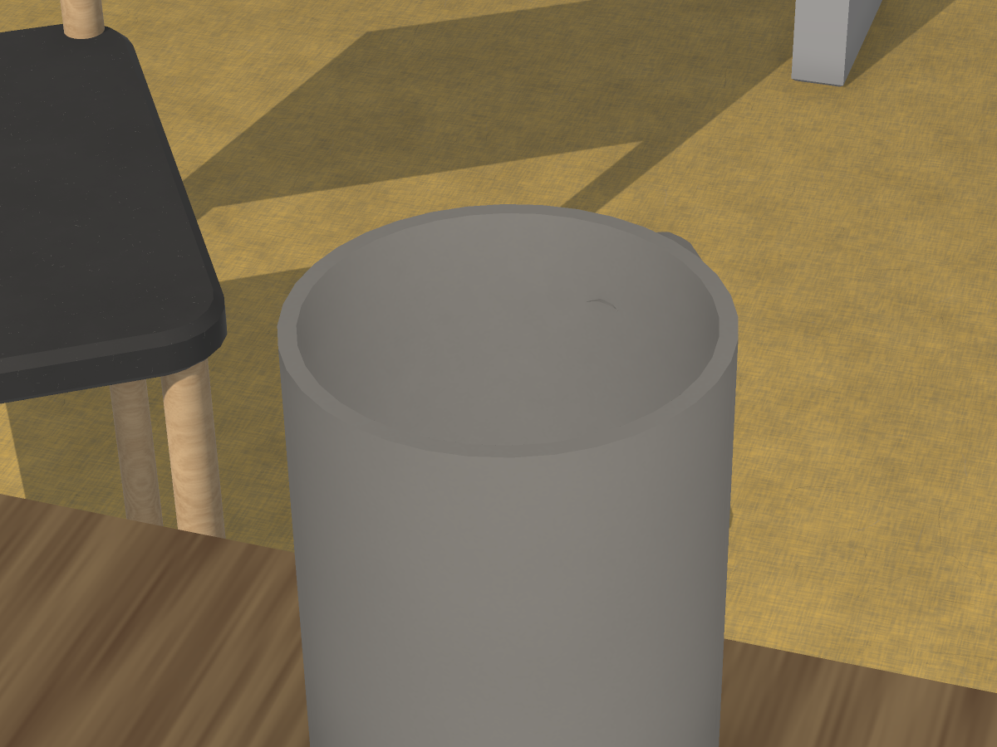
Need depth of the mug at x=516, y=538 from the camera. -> 364 millimeters
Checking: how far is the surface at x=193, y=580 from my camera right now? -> 489 millimeters
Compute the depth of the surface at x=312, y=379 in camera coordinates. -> 372 millimeters
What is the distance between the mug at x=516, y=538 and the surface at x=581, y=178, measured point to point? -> 2089 millimeters
